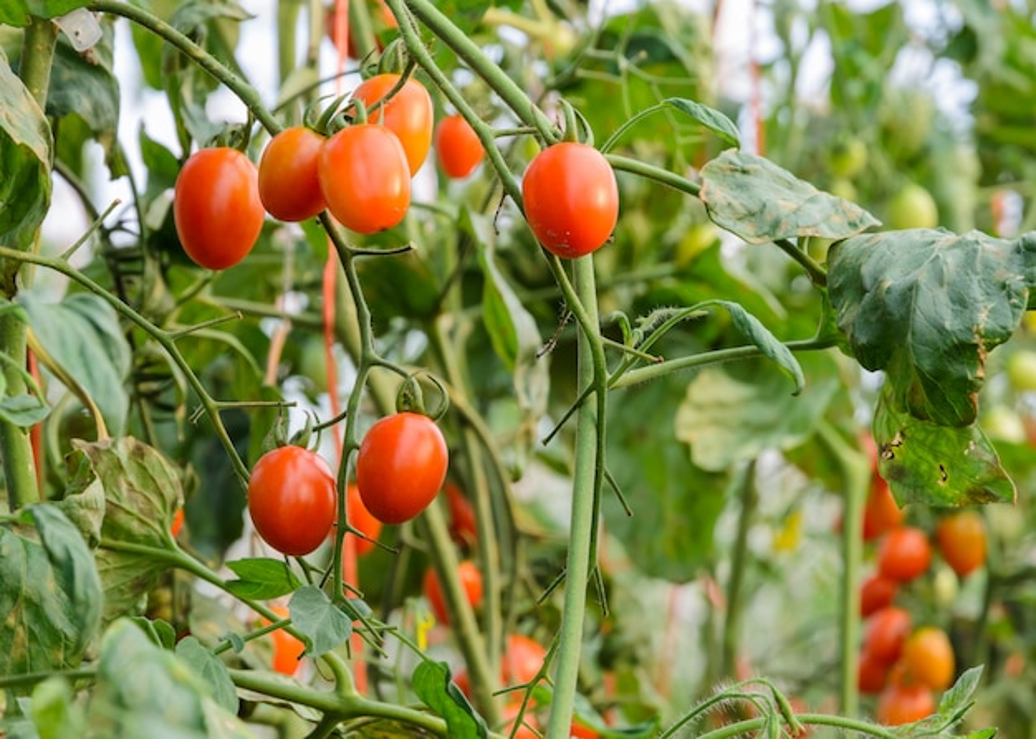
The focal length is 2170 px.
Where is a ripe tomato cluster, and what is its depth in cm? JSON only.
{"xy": [889, 624], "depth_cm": 145.8}
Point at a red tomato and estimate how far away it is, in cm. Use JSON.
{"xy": [217, 207], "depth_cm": 80.9}
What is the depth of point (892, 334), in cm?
80.5
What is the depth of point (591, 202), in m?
0.767
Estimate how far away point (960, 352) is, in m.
0.794
